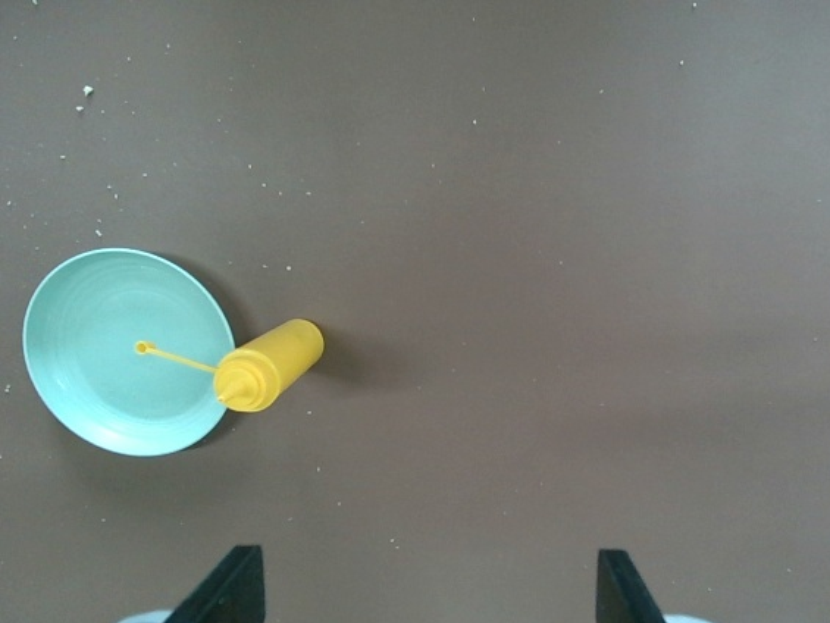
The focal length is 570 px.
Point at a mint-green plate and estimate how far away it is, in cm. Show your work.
Position in the image: (88, 353)
Opposite edges: (111, 449), (141, 252)
Span in pixels = √((141 − 111)² + (449 − 252)²) = 199 px
Actual span ≈ 19.5 cm
Distance = focal length × actual span ÷ span in pixels = 570 × 19.5 ÷ 199 = 55.9 cm
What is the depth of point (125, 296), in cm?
53.4
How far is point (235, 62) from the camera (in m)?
0.493
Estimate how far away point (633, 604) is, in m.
0.118
